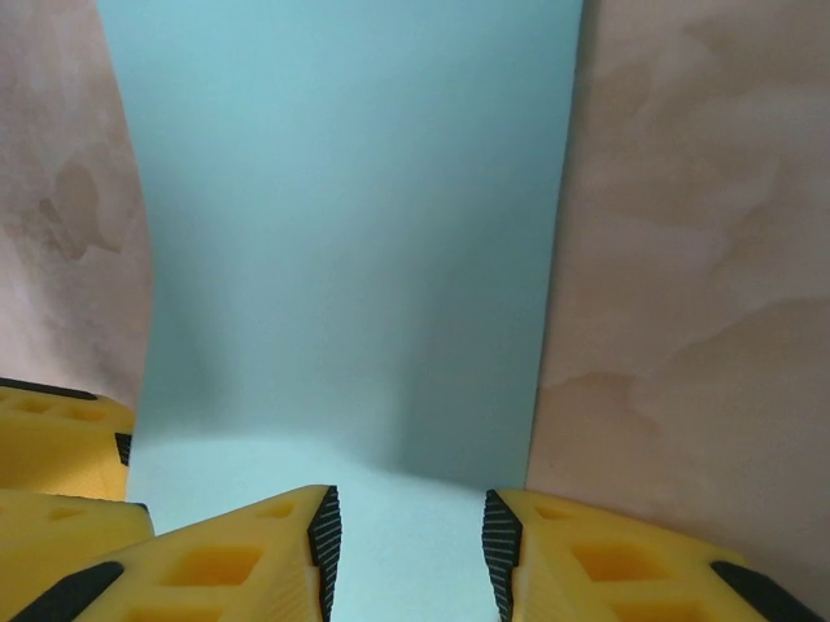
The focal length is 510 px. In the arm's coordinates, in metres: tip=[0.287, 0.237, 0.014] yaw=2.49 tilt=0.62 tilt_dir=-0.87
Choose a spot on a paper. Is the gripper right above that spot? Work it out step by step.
Paper: at (350, 158)
Where the gripper would land: (436, 491)
Gap right in the picture ≈ -0.017 m
Gap up in the picture ≈ 0.061 m
Picture right, in the arm's axes = (cos(yaw), sin(yaw)) = (cos(2.49), sin(2.49)) = (-0.795, 0.606)
Picture up, in the arm's axes = (-sin(yaw), cos(yaw)) = (-0.606, -0.795)
Move = gap right × picture right + gap up × picture up = -0.017 × (-0.795, 0.606) + 0.061 × (-0.606, -0.795) = (-0.023, -0.059) m
New position = tip + move = (0.287, 0.237) + (-0.023, -0.059) = (0.264, 0.178) m
Length of the move = √((-0.023)² + (-0.059)²) = 0.063 m
Lined up (within 0.02 m)? 0.063 ≥ 0.02, so no
